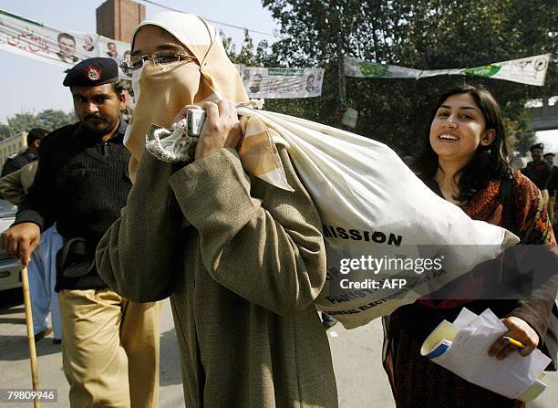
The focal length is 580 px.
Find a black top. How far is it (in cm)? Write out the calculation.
Pixel: (78, 190)
Opposite edges: (66, 287), (86, 131)
Size in the image = sqrt((86 - 66)**2 + (287 - 131)**2) = 157 px
Real size ~ 58.0 cm
Depth = focal length * real size / size in the image = 580 * 58.0 / 157 = 214.3 cm
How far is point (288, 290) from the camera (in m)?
1.146
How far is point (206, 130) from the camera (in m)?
1.178
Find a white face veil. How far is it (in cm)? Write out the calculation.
Pixel: (181, 78)
Opposite edges: (130, 175), (214, 29)
Size in the image = sqrt((214 - 130)**2 + (175 - 29)**2) = 168 px
Real size ~ 39.6 cm
Depth = focal length * real size / size in the image = 580 * 39.6 / 168 = 136.7 cm
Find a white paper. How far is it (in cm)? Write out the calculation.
Pixel: (487, 365)
Opposite edges: (437, 329), (533, 382)
Size in the image = sqrt((533 - 437)**2 + (382 - 329)**2) = 110 px
Real size ~ 28.9 cm
Depth = focal length * real size / size in the image = 580 * 28.9 / 110 = 152.4 cm
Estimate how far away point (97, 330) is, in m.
2.029
